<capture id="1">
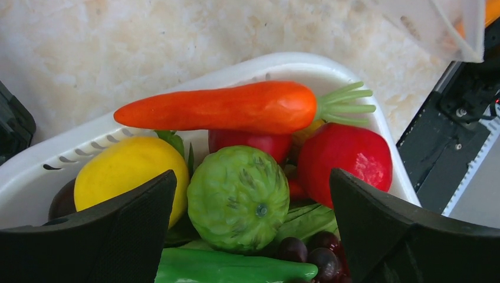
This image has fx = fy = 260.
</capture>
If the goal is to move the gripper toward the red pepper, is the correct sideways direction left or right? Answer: right
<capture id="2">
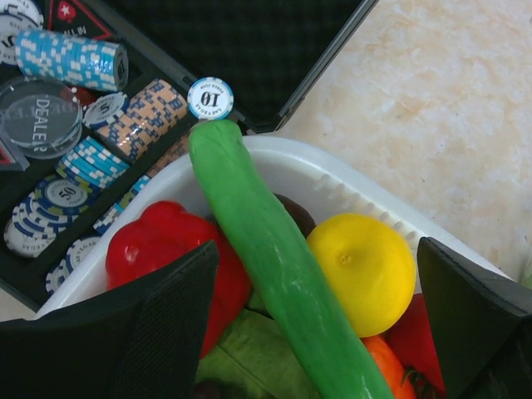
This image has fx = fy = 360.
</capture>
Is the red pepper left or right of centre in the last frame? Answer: left
